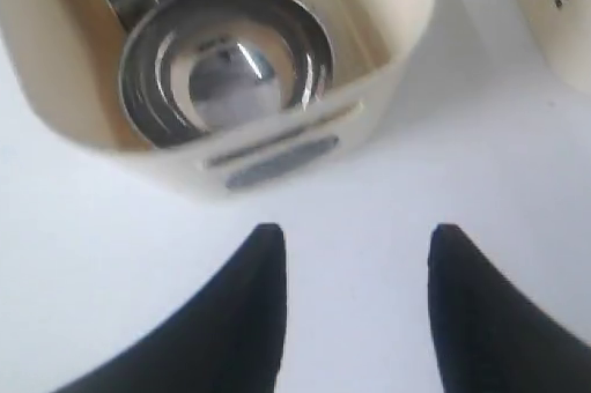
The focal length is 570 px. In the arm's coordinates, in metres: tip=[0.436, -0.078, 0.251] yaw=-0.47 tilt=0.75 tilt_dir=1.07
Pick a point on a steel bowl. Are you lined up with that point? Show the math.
Steel bowl: pixel (230, 54)
Spot straight below the gripper: (338, 321)
Error right in the picture ≈ -0.072 m
Error up in the picture ≈ 0.157 m
Picture right, in the arm's axes = (cos(yaw), sin(yaw)) = (cos(-0.47), sin(-0.47)) = (0.892, -0.453)
Picture up, in the arm's axes = (-sin(yaw), cos(yaw)) = (0.453, 0.892)
Move = error right × picture right + error up × picture up = -0.072 × (0.892, -0.453) + 0.157 × (0.453, 0.892) = (0.007, 0.173) m
Goal = tip + move = (0.436, -0.078) + (0.007, 0.173) = (0.443, 0.095) m
Length of the move = √(0.007² + 0.173²) = 0.173 m
Lined up (within 0.02 m)? 0.173 ≥ 0.02, so no
